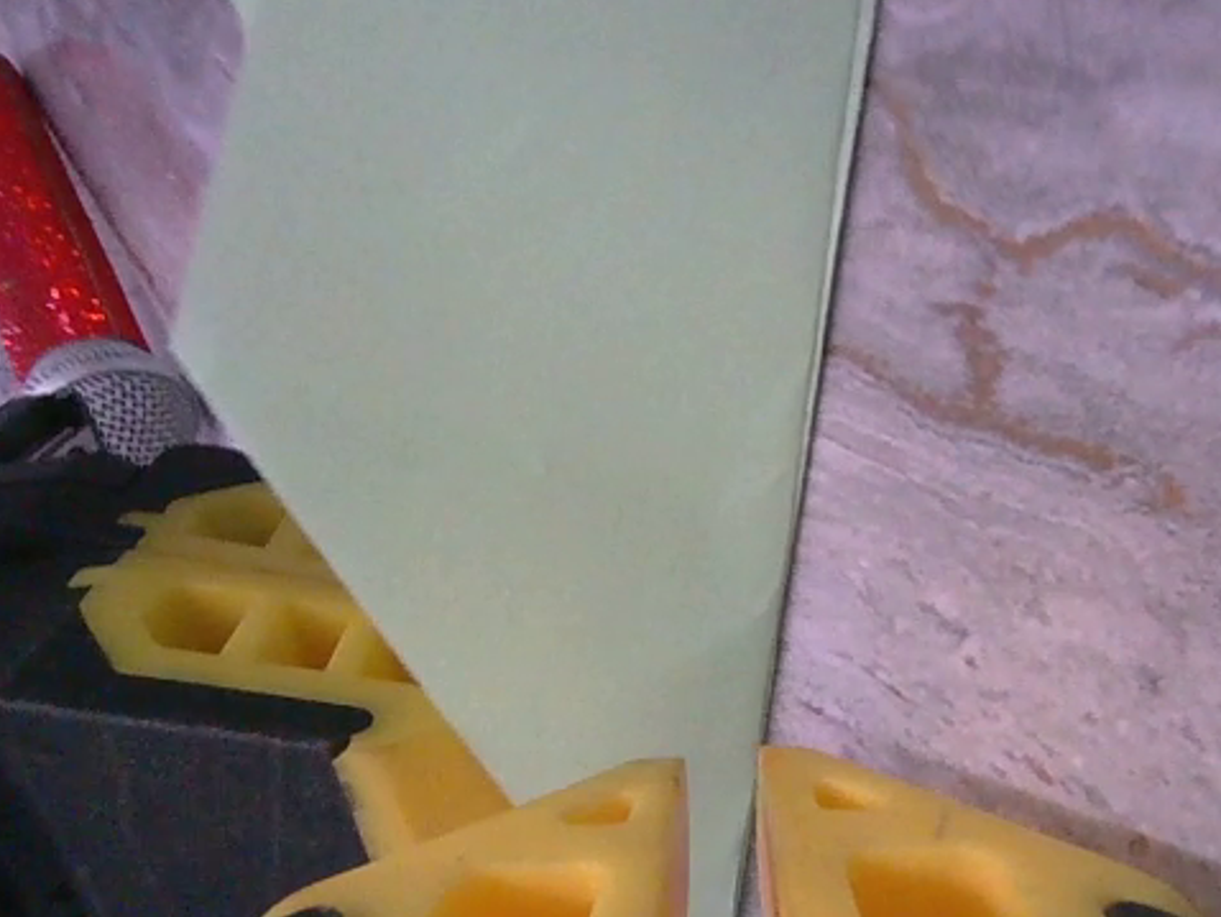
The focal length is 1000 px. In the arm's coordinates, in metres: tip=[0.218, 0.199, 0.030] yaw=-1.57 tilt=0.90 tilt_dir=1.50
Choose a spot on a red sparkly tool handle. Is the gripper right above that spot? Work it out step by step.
Red sparkly tool handle: pixel (49, 279)
Going straight down, the gripper lands at: (858, 719)
Error right in the picture ≈ -0.329 m
Error up in the picture ≈ -0.006 m, ignoring height (the point only appears above the landing spot because of the viewpoint)
Picture right, in the arm's axes = (cos(yaw), sin(yaw)) = (cos(-1.57), sin(-1.57)) = (0.001, -1.000)
Picture up, in the arm's axes = (-sin(yaw), cos(yaw)) = (1.000, 0.001)
Move = error right × picture right + error up × picture up = -0.329 × (0.001, -1.000) + (-0.006) × (1.000, 0.001) = (-0.006, 0.329) m
Goal = tip + move = (0.218, 0.199) + (-0.006, 0.329) = (0.212, 0.528) m
Distance to move = √((-0.006)² + 0.329²) = 0.329 m
Lined up (within 0.02 m)? 0.329 ≥ 0.02, so no
